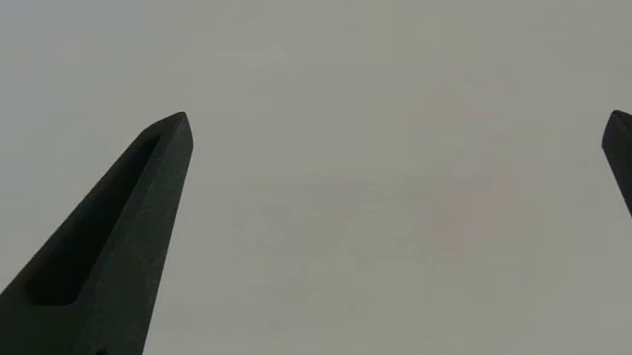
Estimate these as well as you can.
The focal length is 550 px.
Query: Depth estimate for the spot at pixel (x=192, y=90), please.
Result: 0.321 metres
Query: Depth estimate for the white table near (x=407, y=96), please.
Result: 0.297 metres
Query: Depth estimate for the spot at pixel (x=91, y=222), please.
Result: 0.091 metres
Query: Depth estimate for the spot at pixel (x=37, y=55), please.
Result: 0.363 metres
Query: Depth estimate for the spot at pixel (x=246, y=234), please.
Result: 0.240 metres
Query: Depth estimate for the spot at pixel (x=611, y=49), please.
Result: 0.312 metres
